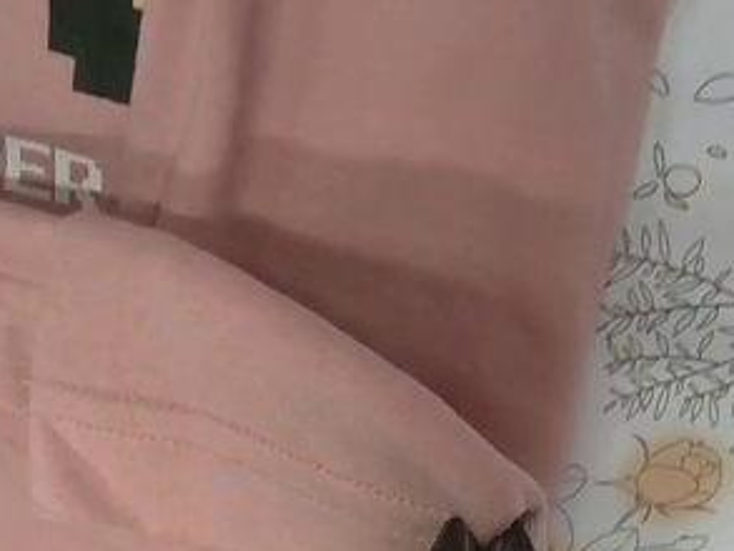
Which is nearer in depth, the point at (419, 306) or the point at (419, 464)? The point at (419, 464) is the nearer one.
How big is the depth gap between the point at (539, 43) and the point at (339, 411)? Around 3.7 centimeters, I think.
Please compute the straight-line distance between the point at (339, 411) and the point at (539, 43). It comes to 8.3 centimeters.
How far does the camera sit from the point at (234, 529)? Approximately 17.8 centimeters.
